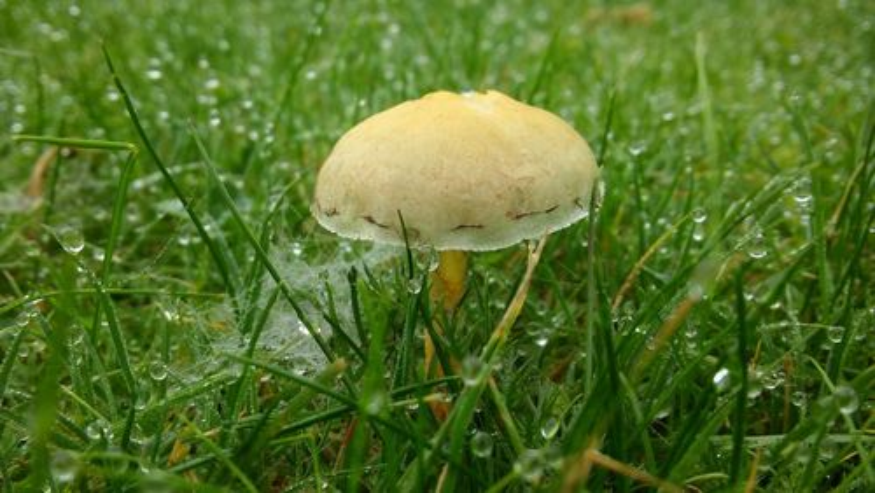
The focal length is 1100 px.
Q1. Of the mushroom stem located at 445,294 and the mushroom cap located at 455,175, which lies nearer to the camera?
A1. the mushroom cap

